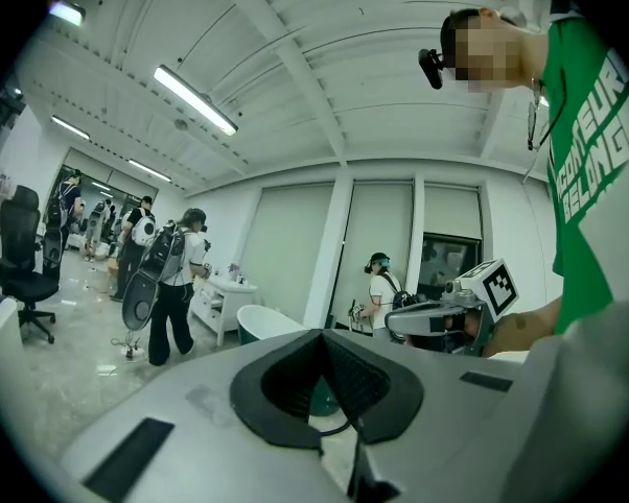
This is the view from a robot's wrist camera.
Pixel (292, 287) sits 2.17 m from the camera.
Of pixel (371, 170) and pixel (234, 214), the one sitting further away is pixel (234, 214).
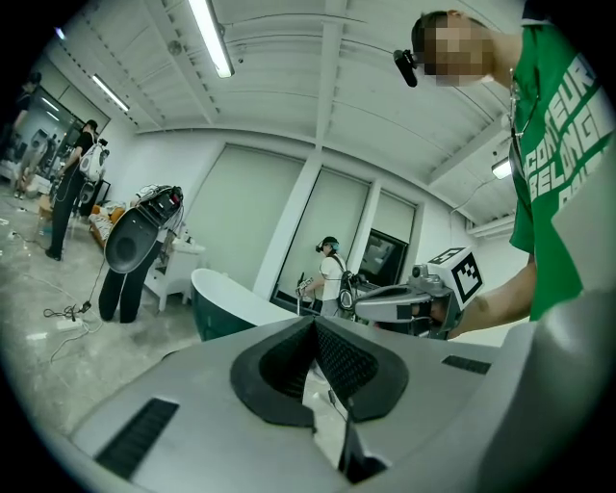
Pixel (271, 176) sits 2.07 m from the camera.
Of pixel (236, 171) and pixel (358, 120), the one sitting further away is pixel (236, 171).
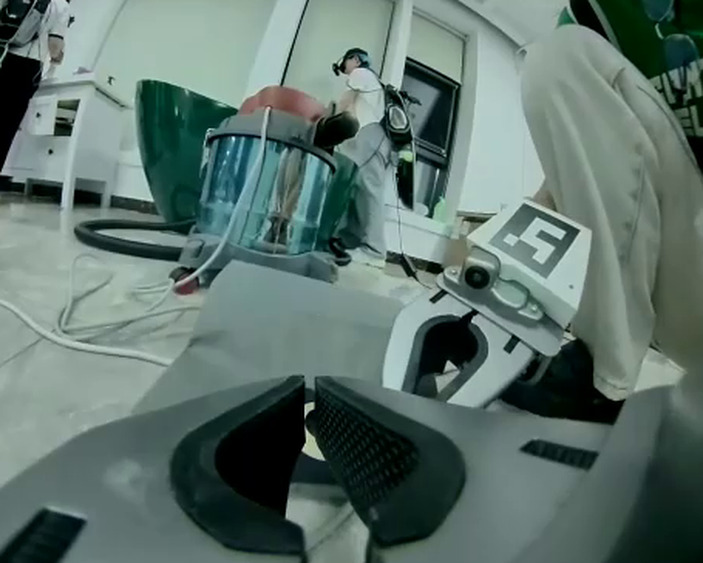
Pixel (129, 351) sits 0.17 m from the camera.
Of pixel (176, 141) and pixel (499, 218), the one sitting further away is pixel (176, 141).
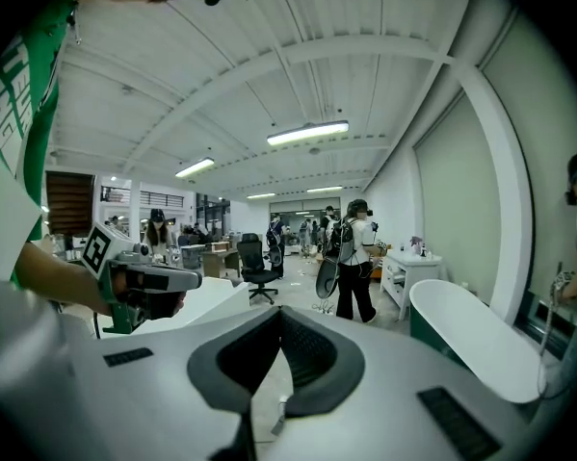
Pixel (329, 171) sits 4.29 m from the camera.
Of pixel (253, 246) and pixel (249, 109), the one sitting further away is pixel (253, 246).
